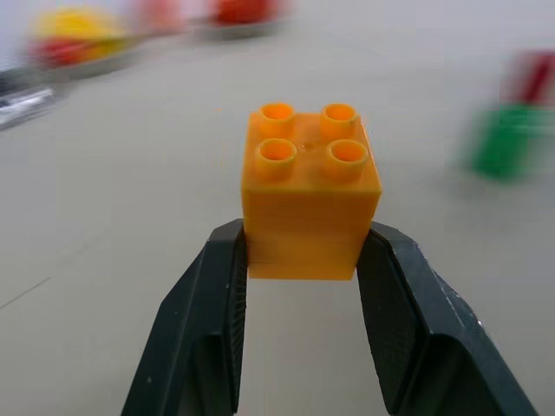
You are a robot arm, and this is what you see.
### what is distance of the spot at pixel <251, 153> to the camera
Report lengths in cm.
8.8 centimetres

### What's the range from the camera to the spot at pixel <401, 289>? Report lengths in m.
0.066 metres

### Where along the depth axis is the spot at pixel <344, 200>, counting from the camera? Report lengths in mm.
80 millimetres

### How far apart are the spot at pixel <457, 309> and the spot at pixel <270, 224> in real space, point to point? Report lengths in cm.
4.5 centimetres

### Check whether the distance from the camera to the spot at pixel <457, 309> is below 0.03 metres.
No

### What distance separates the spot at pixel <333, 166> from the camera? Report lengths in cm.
7.9 centimetres

